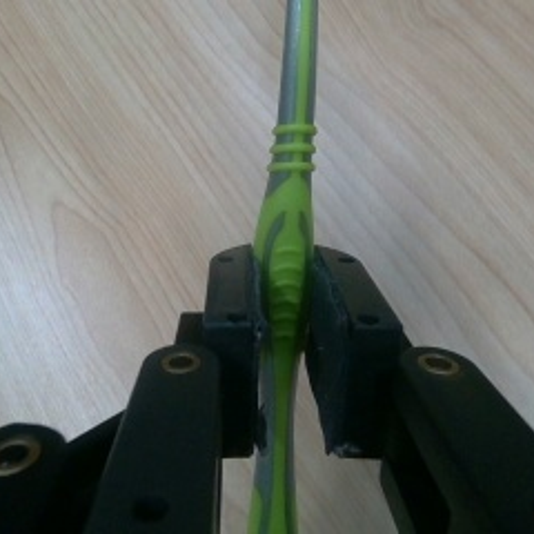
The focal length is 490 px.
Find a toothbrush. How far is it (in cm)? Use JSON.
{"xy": [288, 234], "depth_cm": 9.5}
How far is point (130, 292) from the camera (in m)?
0.18
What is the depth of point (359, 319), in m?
0.08
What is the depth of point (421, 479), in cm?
6.8
